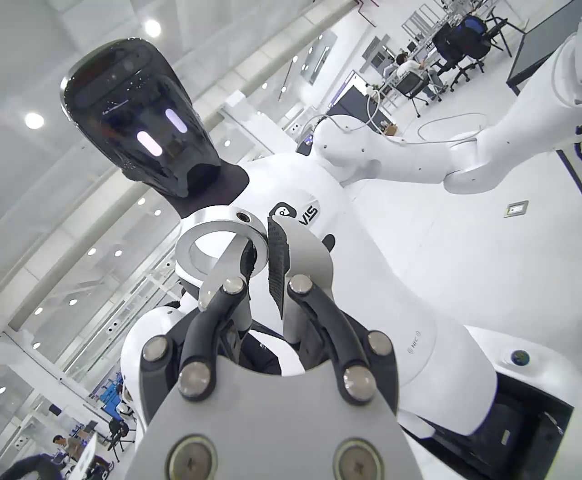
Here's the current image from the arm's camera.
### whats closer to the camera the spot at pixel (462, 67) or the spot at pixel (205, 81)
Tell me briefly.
The spot at pixel (462, 67) is nearer.

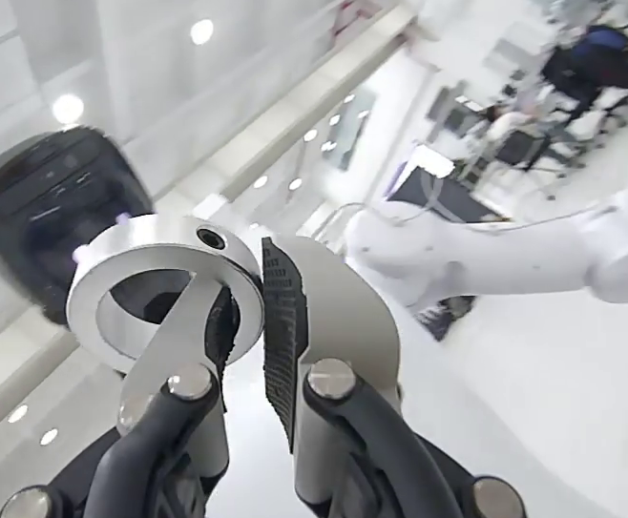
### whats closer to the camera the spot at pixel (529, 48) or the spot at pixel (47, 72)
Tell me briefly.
The spot at pixel (47, 72) is nearer.

